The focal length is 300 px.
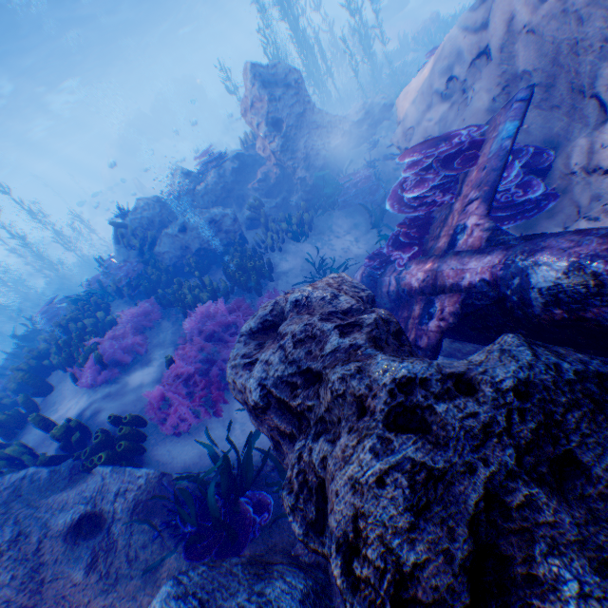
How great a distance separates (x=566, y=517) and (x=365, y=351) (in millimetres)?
1315

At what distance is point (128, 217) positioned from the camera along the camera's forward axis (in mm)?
10438

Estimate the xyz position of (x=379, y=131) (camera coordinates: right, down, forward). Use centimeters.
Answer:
(278, -634, 1117)

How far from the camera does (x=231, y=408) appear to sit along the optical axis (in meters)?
5.75

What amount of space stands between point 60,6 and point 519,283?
92.5 ft

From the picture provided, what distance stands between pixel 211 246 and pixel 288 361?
7.54 m

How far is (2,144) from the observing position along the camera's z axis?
33469 millimetres

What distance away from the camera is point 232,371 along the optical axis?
3.11m

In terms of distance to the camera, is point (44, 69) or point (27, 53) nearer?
point (27, 53)

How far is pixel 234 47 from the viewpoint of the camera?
7175 centimetres

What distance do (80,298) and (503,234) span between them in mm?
10833

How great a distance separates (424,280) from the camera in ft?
13.1

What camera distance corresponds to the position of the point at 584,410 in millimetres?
1479

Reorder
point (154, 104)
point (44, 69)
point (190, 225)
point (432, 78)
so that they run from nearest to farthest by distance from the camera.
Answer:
1. point (432, 78)
2. point (190, 225)
3. point (44, 69)
4. point (154, 104)

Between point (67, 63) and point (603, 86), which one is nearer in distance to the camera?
point (603, 86)

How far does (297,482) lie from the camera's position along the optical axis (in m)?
2.06

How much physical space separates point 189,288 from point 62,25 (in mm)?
24619

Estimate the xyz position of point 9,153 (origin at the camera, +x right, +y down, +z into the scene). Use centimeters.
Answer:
(-3672, -1874, 3784)

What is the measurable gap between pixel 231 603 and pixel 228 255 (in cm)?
787

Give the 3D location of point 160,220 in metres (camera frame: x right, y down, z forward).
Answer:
(-5.00, -2.89, 10.55)

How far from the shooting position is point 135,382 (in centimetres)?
626

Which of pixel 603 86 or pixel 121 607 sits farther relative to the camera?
pixel 603 86

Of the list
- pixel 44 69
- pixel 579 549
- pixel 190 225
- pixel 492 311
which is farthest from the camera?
pixel 44 69
